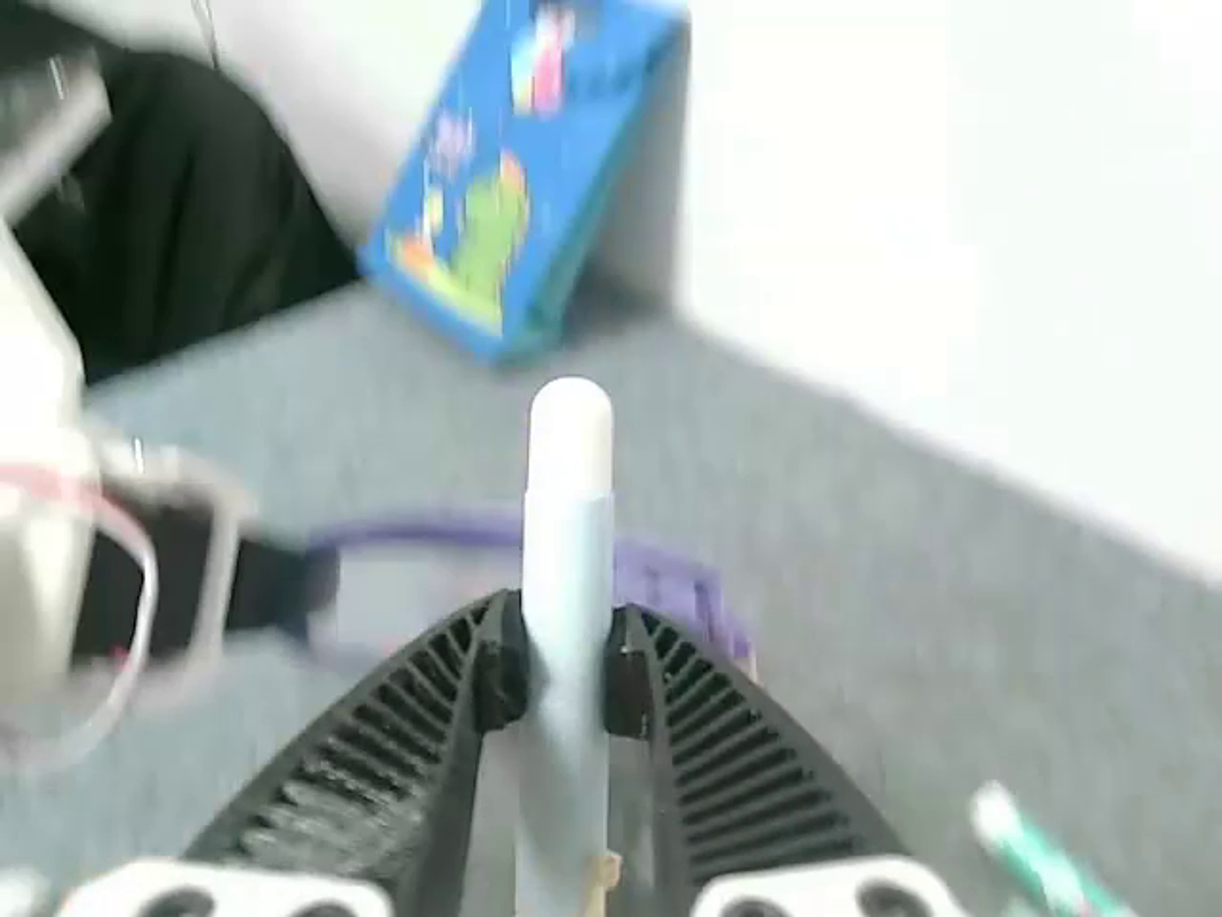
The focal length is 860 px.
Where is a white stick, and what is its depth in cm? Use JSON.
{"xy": [569, 507], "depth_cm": 11.7}
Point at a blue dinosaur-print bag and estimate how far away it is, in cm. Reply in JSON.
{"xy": [482, 239], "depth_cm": 65.6}
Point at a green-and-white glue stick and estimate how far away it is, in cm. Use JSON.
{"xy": [1062, 887], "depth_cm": 33.9}
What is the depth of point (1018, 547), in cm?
50.4
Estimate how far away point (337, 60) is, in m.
0.952
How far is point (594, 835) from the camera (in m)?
0.130
